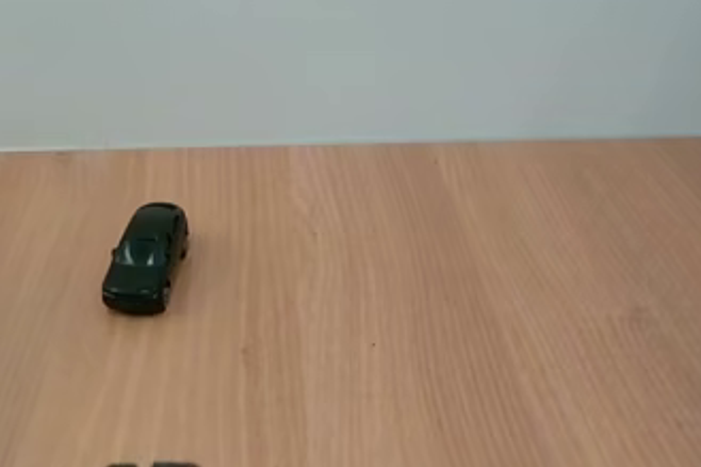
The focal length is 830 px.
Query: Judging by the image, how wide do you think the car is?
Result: 0.029 m
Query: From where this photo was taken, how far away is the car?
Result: 0.369 m
